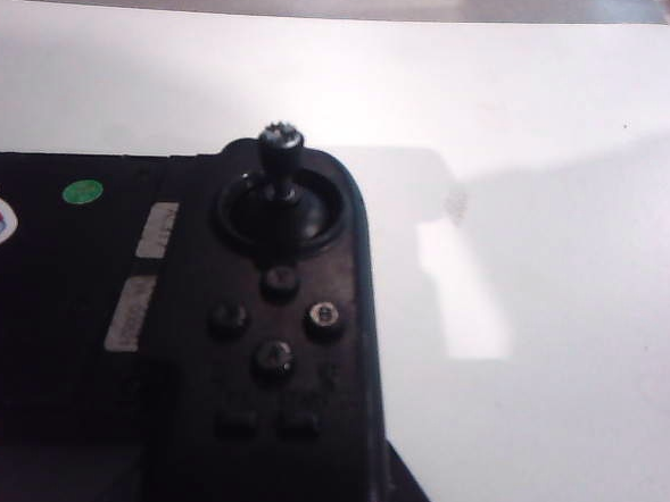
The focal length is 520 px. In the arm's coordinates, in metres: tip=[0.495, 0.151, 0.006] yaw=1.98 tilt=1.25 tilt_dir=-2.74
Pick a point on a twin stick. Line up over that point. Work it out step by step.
Twin stick: pixel (280, 150)
Where the gripper would land: (271, 445)
Offset right in the picture ≈ 0.000 m
Offset up in the picture ≈ 0.039 m
Picture right, in the arm's axes = (cos(yaw), sin(yaw)) = (cos(1.98), sin(1.98)) = (-0.398, 0.917)
Picture up, in the arm's axes = (-sin(yaw), cos(yaw)) = (-0.917, -0.398)
Move = offset right * picture right + offset up * picture up = 0.000 * (-0.398, 0.917) + 0.039 * (-0.917, -0.398) = (-0.036, -0.016) m
Goal = tip + move = (0.495, 0.151) + (-0.036, -0.016) = (0.459, 0.135) m
Length of the move = sqrt((-0.036)^2 + (-0.016)^2) = 0.039 m
Lined up already (within 0.02 m)? 0.039 >= 0.02, so no
